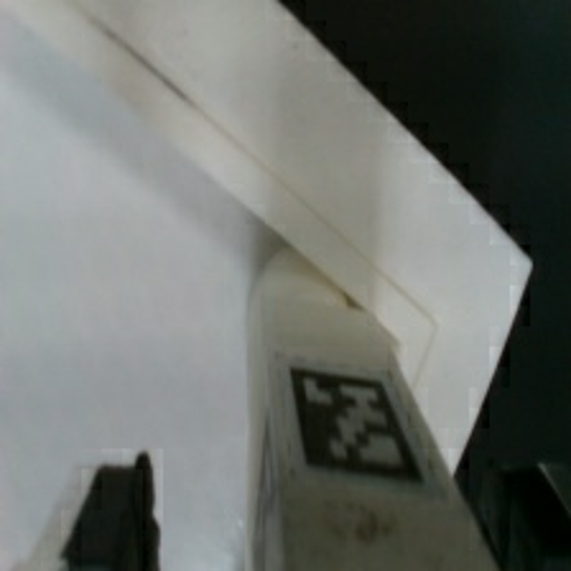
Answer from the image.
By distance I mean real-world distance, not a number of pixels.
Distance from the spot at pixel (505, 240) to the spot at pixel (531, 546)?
6 centimeters.
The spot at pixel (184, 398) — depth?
14 centimeters.
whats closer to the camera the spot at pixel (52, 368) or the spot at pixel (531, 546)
The spot at pixel (531, 546).
